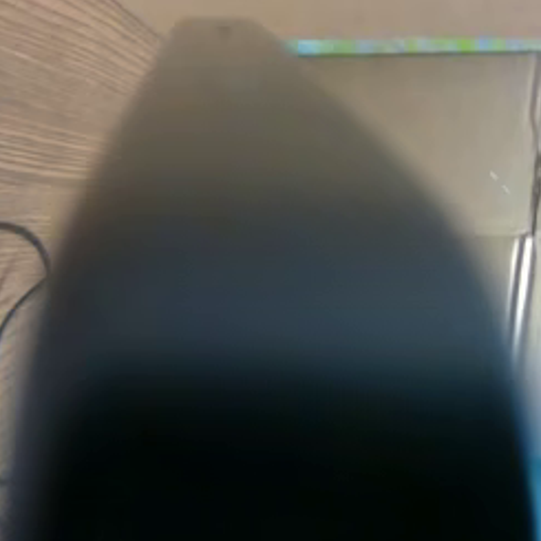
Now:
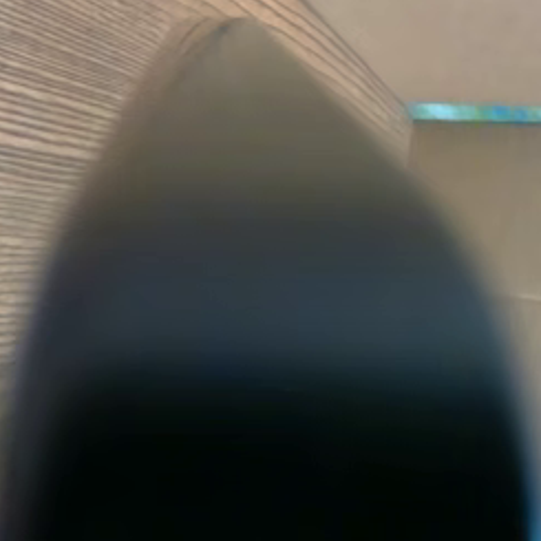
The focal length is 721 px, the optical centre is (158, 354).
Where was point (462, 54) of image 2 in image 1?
out of view
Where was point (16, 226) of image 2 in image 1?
out of view
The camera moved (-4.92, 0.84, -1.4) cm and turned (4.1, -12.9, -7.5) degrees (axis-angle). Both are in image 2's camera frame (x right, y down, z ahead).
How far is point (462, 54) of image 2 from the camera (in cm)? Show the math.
Same point in image 1: out of view, so can't triangulate
Depth: about 64.5 cm
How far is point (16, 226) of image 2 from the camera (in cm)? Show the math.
Same point in image 1: out of view, so can't triangulate
Depth: about 31.4 cm
